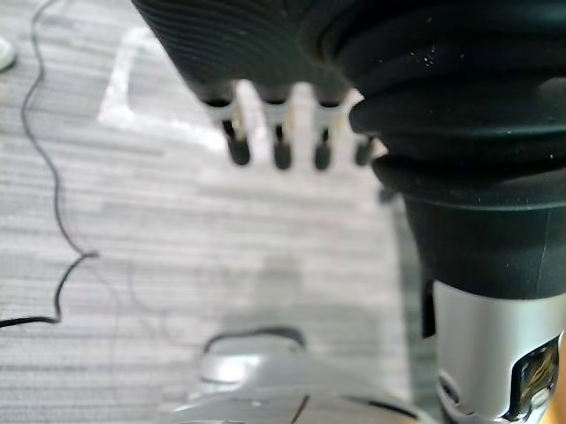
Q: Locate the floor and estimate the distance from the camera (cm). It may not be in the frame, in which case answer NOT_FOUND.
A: 133,230, 55 centimeters
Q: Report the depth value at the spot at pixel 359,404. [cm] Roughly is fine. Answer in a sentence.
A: Relative to the camera, the spot at pixel 359,404 sits at a depth of 19 centimeters.
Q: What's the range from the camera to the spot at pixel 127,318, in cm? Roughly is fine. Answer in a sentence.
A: The spot at pixel 127,318 sits 49 centimeters from the camera.
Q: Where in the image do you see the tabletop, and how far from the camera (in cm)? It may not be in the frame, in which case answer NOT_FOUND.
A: NOT_FOUND
